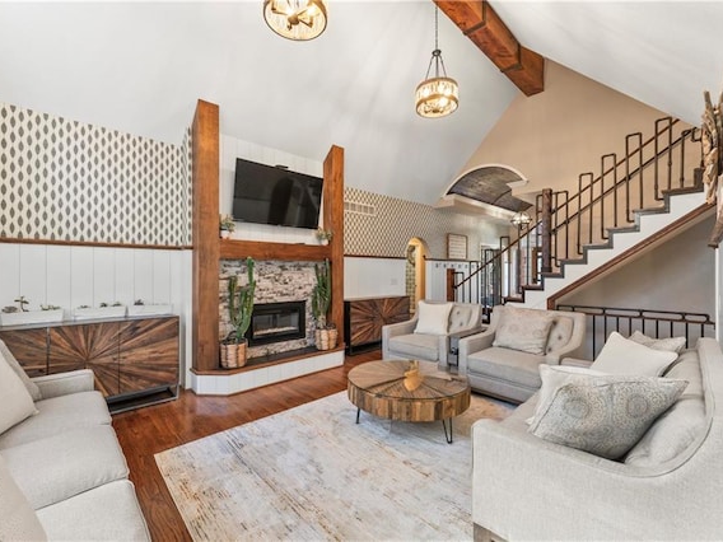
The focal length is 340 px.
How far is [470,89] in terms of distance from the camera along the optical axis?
18.4ft

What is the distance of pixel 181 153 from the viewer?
4.10 meters

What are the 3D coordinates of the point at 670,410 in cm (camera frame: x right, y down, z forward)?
(133, 60, 149)

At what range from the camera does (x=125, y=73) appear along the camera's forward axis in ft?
10.7

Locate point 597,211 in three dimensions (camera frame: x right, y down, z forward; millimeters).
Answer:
(3664, -921, 5354)

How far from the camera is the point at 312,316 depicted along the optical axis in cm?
506

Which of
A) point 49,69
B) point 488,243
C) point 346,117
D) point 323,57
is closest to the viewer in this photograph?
point 49,69

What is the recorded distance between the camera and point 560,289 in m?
4.45

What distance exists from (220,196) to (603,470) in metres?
4.23

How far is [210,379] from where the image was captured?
12.2 feet

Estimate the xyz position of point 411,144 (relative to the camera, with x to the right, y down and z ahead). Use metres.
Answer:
(0.87, -2.19, 5.94)

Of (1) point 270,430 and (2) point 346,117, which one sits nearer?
(1) point 270,430

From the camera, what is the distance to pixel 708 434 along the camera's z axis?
1160mm

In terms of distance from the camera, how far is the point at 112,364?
3.23 meters

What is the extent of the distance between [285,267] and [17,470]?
11.5ft

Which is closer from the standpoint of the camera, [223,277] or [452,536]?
[452,536]

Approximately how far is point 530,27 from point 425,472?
4.53 meters

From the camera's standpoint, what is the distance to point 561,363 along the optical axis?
3.07 metres

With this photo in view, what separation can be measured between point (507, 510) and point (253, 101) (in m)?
4.44

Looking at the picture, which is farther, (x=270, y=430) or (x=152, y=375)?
(x=152, y=375)

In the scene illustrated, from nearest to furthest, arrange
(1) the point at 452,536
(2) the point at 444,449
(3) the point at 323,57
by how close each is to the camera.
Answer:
(1) the point at 452,536 < (2) the point at 444,449 < (3) the point at 323,57

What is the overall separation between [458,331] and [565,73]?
4804mm

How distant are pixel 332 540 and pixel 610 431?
1.39m
